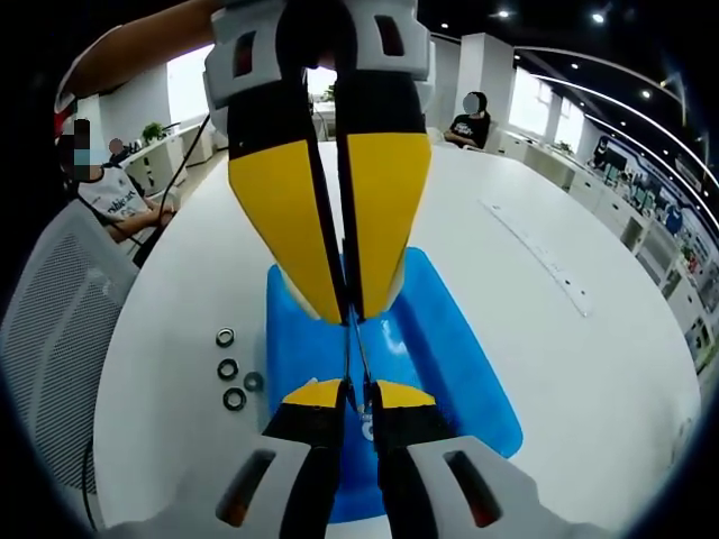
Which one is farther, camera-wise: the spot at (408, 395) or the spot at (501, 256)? spot at (501, 256)
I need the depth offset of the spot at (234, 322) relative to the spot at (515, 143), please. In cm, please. -207.3
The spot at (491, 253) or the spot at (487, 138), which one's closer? spot at (491, 253)
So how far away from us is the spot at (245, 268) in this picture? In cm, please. 23.8
